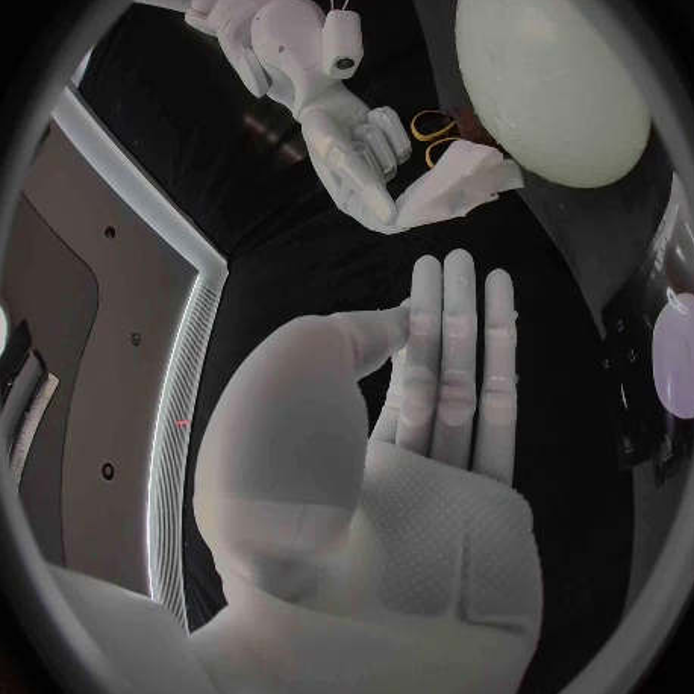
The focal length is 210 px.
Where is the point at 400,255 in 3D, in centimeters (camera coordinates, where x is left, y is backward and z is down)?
(-20.4, -73.8, -28.1)

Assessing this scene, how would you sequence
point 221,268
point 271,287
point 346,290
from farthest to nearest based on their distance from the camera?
point 221,268 → point 271,287 → point 346,290

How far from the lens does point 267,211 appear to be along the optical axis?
119.1 cm

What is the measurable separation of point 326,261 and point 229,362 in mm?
717

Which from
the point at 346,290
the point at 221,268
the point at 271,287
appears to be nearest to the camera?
the point at 346,290

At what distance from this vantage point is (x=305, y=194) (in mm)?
1120

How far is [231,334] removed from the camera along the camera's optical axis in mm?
1151

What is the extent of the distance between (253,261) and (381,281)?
0.968 m

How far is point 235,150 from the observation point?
87.2cm

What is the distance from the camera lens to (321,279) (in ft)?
2.949

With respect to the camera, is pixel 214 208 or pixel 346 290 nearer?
pixel 346 290

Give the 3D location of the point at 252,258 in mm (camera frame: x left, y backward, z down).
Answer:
(664, -1304, -496)

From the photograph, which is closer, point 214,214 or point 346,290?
point 346,290

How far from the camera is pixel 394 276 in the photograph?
724mm

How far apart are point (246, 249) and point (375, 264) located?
1101 millimetres

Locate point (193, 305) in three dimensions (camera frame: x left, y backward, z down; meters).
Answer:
(1.078, -1.200, -0.234)

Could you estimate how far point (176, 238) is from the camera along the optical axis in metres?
1.078

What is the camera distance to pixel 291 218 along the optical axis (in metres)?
1.161

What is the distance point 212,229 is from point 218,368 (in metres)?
0.855

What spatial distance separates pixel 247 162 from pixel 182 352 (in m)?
1.029

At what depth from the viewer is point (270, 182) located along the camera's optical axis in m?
1.048

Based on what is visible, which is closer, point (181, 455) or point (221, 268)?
point (181, 455)

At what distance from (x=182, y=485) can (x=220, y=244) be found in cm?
140.7
